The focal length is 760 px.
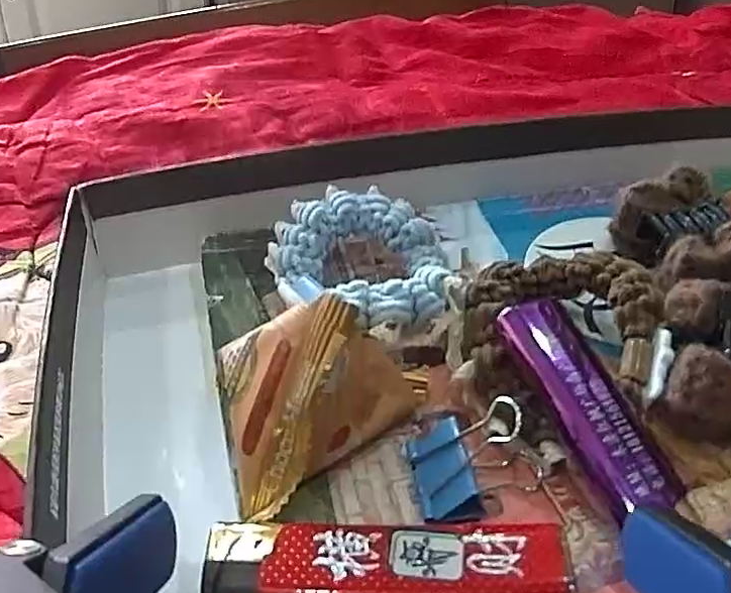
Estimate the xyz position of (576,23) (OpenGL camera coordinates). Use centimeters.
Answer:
(14.4, 19.1, -48.4)

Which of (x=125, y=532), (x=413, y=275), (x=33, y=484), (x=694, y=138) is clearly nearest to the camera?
(x=125, y=532)

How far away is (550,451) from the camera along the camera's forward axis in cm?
18.8

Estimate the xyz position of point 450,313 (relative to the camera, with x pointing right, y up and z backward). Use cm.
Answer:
(2.5, -0.5, -21.8)

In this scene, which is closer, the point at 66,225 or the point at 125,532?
the point at 125,532

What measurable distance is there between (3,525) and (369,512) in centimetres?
10.4

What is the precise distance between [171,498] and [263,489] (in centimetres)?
2.9

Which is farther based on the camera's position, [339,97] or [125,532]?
[339,97]

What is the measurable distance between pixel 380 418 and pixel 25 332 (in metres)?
0.14

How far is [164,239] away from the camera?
264mm

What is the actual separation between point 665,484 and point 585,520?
24 mm

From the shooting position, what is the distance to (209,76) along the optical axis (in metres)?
0.40

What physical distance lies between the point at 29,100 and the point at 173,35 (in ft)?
0.62

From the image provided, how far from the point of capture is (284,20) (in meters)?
0.57

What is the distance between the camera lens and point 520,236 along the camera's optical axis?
0.899 ft

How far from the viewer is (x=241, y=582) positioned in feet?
0.50

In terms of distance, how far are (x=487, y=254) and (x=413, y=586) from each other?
142 millimetres

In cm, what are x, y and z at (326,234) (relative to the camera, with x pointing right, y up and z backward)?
(-1.3, 2.0, -24.4)

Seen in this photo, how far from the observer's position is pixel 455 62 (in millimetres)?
423

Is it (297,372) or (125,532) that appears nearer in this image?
(125,532)

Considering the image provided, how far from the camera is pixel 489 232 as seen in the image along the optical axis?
27.6cm

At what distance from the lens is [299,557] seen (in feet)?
0.52

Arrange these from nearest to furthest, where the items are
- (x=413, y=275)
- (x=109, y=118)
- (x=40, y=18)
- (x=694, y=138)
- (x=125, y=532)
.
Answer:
(x=125, y=532)
(x=413, y=275)
(x=694, y=138)
(x=109, y=118)
(x=40, y=18)
